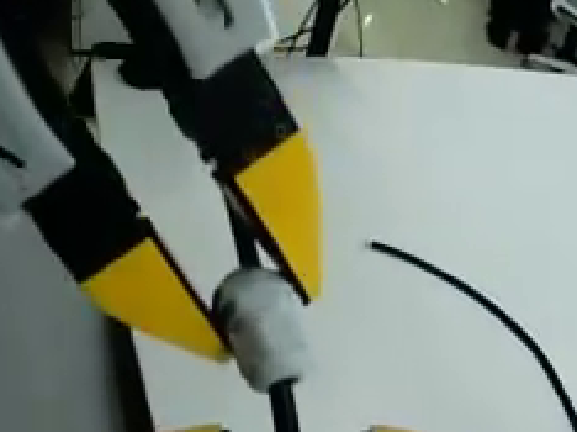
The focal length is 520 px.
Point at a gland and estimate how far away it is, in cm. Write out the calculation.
Position in the image: (262, 329)
Edges: (228, 339), (301, 310)
Size in the image = √((301 - 228)² + (339 - 310)²) = 79 px
True size ≈ 2.0 cm
Depth = focal length · true size / size in the image = 520 · 2.0 / 79 = 13.2 cm
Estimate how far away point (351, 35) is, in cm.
278.7
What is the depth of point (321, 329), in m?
0.378
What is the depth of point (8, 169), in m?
0.097
